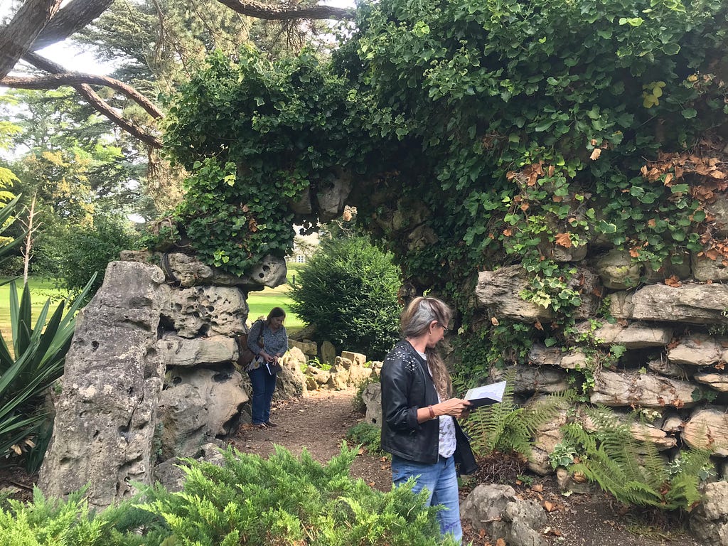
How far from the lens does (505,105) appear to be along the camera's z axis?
15.7ft

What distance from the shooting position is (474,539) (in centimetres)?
368

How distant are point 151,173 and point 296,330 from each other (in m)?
5.91

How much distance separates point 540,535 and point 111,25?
17.6m

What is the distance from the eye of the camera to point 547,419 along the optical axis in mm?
4652

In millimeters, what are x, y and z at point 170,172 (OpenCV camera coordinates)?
(-4453, -2321, 10586)

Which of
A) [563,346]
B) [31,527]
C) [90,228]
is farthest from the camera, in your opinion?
[90,228]

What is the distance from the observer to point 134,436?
325cm

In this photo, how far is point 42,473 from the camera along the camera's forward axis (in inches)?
122

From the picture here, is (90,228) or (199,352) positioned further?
(90,228)

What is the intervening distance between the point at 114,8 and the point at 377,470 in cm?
1456

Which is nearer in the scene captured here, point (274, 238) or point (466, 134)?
point (466, 134)

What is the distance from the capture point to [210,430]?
5.84 meters

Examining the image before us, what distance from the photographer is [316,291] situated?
1245 cm

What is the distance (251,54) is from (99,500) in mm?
5117

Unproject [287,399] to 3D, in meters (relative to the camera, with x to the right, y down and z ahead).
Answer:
(-1.51, 2.51, 9.07)

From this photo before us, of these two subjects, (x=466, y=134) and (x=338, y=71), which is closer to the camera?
(x=466, y=134)

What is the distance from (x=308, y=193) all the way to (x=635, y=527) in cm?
517

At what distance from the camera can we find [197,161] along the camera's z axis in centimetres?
632

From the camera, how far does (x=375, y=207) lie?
283 inches

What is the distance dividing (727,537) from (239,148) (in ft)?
20.8

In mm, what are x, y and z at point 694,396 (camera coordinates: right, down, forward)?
(3087, 1151, 4281)

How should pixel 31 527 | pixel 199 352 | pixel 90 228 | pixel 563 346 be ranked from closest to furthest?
pixel 31 527, pixel 563 346, pixel 199 352, pixel 90 228
